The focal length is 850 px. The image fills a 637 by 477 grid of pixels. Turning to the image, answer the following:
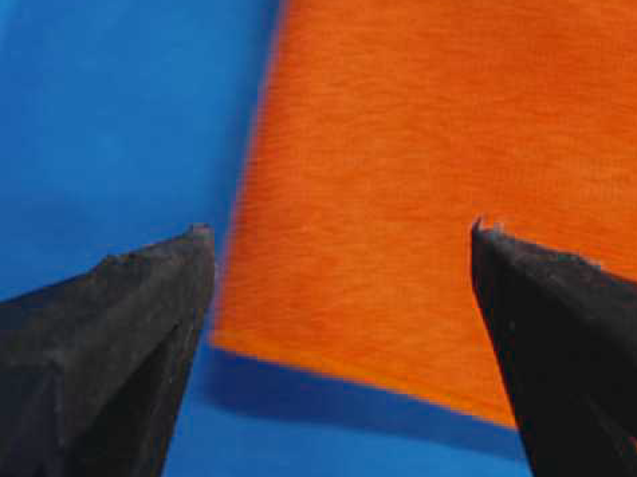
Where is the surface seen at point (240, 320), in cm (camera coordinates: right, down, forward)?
(-2.0, 2.2, 22.4)

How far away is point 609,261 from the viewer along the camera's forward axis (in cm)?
23.2

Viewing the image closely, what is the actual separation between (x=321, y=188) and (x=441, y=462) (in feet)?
0.26

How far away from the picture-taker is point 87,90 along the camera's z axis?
0.804ft

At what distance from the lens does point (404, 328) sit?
225 mm

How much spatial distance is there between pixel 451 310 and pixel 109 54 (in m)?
0.12

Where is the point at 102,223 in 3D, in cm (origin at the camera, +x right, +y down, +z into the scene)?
(-6.0, -0.4, 23.6)

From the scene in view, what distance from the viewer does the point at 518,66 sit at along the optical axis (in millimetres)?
242

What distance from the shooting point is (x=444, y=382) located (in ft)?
0.72

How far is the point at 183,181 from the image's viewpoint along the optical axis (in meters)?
0.24

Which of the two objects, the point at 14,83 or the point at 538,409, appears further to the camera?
the point at 14,83

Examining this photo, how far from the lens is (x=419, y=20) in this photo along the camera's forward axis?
244mm

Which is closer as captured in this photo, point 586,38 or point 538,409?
point 538,409

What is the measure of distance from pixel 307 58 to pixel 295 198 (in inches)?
1.65

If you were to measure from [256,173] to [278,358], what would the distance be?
0.05 meters

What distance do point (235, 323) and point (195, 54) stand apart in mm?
82

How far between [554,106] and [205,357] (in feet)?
0.39

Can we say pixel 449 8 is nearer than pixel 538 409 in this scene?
No

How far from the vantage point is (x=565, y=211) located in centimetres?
23.5

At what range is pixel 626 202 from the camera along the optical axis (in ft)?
0.77

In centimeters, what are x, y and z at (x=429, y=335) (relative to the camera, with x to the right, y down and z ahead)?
(2.9, 2.5, 22.5)
